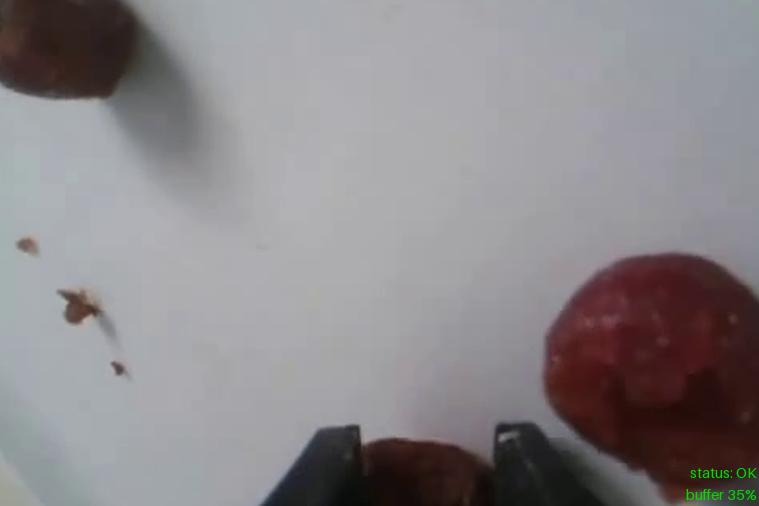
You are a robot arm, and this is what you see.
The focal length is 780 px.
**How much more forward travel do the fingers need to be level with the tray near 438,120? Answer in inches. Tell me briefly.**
Something like 0.4 inches.

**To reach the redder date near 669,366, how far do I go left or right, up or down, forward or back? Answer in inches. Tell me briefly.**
About 1.0 inches right, 1.3 inches up and 1.0 inches back.

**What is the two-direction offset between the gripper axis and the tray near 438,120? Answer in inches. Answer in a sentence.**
Shift 0.0 inches right and 2.1 inches up.

